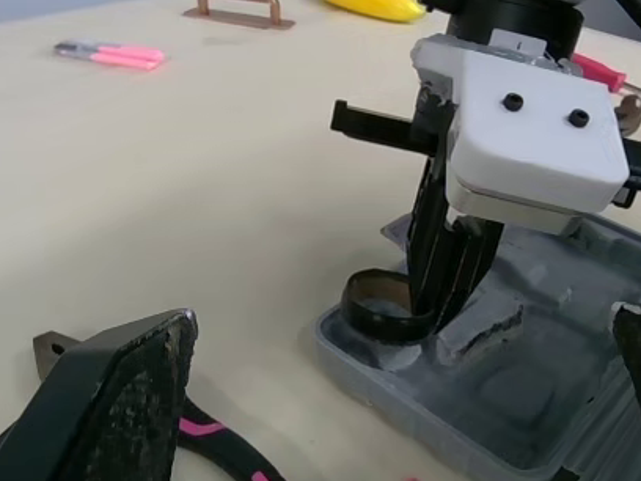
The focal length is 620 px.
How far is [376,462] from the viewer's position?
23.2 centimetres

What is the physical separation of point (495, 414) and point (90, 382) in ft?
0.68

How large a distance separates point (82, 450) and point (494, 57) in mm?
163

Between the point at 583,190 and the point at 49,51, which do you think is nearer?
the point at 583,190

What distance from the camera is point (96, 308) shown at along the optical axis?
29.8 centimetres

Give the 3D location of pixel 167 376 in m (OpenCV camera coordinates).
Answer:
(-0.022, 0.020, 0.090)

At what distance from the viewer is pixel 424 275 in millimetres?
245

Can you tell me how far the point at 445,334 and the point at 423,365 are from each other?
0.79 inches

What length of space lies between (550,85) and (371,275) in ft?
0.42

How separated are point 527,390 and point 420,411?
54 millimetres

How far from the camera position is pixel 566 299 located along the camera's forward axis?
1.013 feet

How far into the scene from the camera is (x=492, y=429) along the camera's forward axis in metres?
0.24

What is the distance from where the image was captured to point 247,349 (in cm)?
27.9

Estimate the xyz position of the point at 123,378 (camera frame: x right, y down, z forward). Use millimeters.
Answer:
(-23, 16, 73)

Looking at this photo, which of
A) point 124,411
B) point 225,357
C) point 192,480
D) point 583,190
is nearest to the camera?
point 124,411

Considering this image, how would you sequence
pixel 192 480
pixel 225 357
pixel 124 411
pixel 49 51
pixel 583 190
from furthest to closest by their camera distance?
pixel 49 51
pixel 225 357
pixel 192 480
pixel 583 190
pixel 124 411

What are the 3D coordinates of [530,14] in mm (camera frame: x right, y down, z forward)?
(72, -78, 211)

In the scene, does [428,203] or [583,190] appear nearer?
[583,190]

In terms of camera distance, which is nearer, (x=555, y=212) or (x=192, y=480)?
(x=555, y=212)

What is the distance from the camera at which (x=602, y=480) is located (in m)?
0.21

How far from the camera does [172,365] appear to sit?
0.09m

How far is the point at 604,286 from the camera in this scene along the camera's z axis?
1.042 ft
